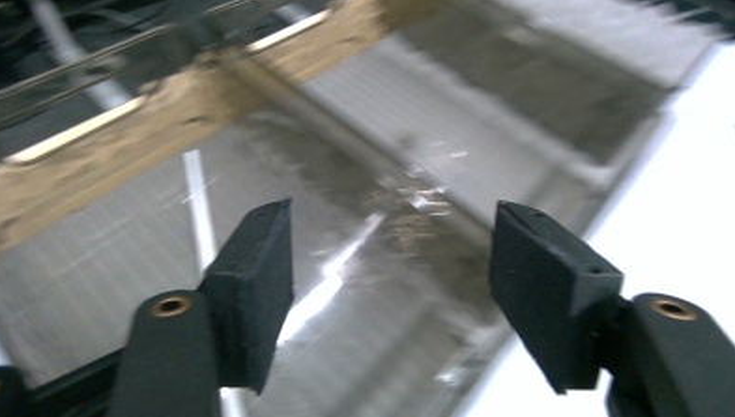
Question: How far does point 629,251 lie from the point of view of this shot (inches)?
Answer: 11.0 in

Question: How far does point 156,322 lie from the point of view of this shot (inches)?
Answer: 2.4 in

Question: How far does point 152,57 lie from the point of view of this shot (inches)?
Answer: 10.0 in

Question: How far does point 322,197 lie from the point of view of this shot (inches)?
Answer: 10.5 in

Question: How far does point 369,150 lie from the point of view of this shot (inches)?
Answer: 8.2 in

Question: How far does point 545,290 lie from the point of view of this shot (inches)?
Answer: 3.1 in

